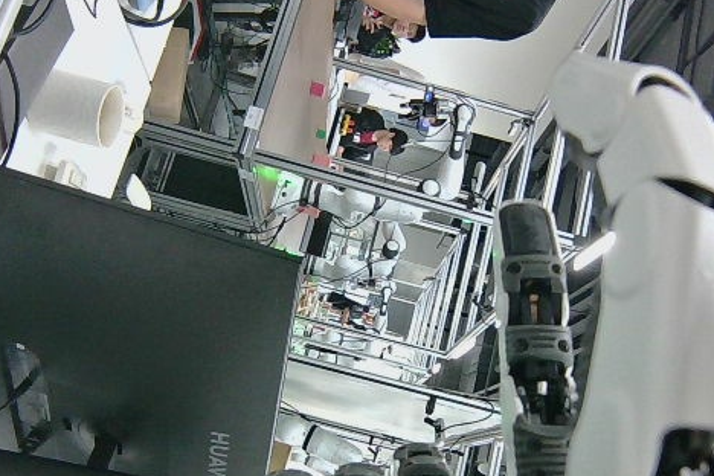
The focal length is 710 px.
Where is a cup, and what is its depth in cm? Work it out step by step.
Location: (77, 107)
Edge pixels: (70, 137), (86, 77)
Apparent span = √((86 − 70)² + (137 − 77)²) = 62 px
Physical span ≈ 7.9 cm
Distance from the camera = focal length × physical span / apparent span = 710 × 7.9 / 62 = 90.5 cm
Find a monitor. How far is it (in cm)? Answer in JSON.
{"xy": [151, 318], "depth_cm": 60.6}
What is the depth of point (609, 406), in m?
0.114
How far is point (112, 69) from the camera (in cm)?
111.1
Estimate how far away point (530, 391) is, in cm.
20.1
